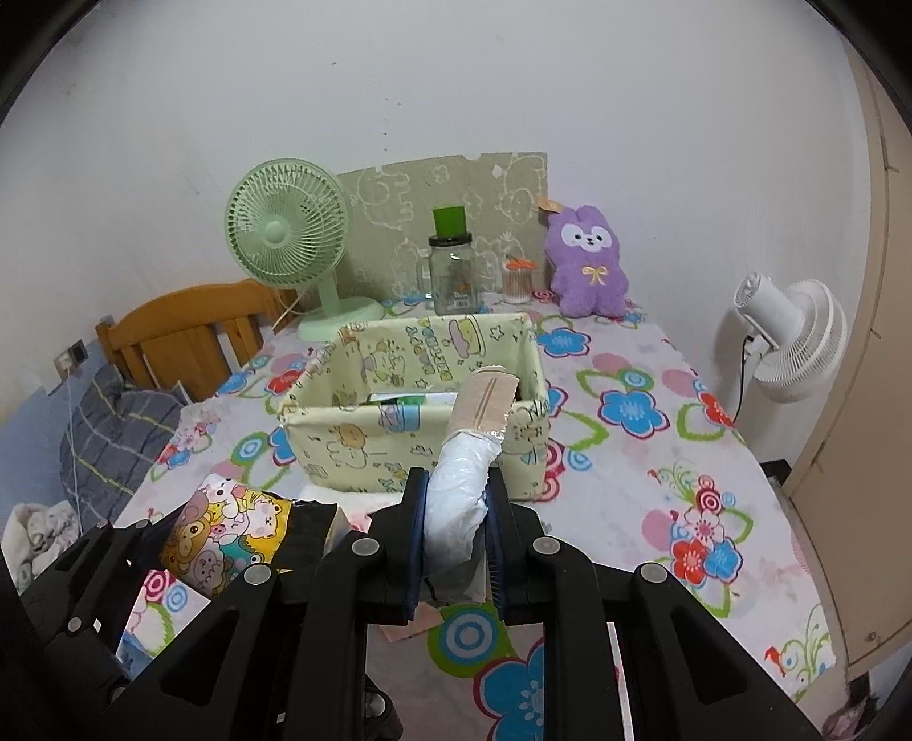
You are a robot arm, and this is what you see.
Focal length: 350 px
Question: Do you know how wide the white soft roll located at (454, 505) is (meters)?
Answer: 0.018 meters

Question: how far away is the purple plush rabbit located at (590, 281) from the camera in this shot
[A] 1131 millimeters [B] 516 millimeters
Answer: B

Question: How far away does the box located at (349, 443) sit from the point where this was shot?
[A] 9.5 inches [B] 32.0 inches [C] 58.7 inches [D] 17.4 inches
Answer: A

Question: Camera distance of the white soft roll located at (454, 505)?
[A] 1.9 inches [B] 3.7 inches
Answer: B

